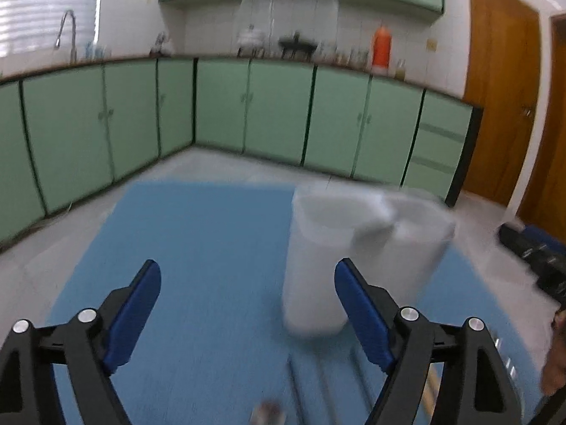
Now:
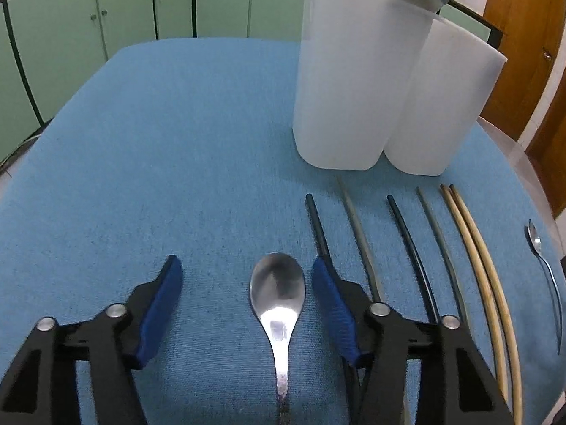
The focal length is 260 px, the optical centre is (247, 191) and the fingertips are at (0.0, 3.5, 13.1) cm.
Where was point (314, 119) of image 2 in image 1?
[295, 302]
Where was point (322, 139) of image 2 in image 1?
[301, 315]
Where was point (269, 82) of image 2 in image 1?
[263, 244]
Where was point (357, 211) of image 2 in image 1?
[329, 370]
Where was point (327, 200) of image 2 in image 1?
[305, 360]
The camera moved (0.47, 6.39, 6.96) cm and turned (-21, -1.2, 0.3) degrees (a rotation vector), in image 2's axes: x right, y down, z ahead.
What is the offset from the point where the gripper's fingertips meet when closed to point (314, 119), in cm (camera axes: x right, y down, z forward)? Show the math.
Same point in image 1: (295, 302)
Lens distortion: too large to triangulate
Depth by eye ≈ 15.3 cm
Right of the camera ≈ 4.1 cm
Down from the camera ≈ -4.5 cm
From the fingertips = (right, down, depth) - fingertips = (4.1, -4.5, 15.3) - (0.0, 3.5, 13.1) = (4.1, -8.0, 2.2) cm
Between the fingers? no
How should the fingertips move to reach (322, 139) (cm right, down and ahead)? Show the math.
Same point in image 1: (301, 315)
Lens distortion: too large to triangulate
Depth by eye ≈ 15.9 cm
Right of the camera ≈ 4.7 cm
Down from the camera ≈ -3.3 cm
From the fingertips = (right, down, depth) - fingertips = (4.7, -3.3, 15.9) - (0.0, 3.5, 13.1) = (4.7, -6.8, 2.8) cm
Between the fingers? no
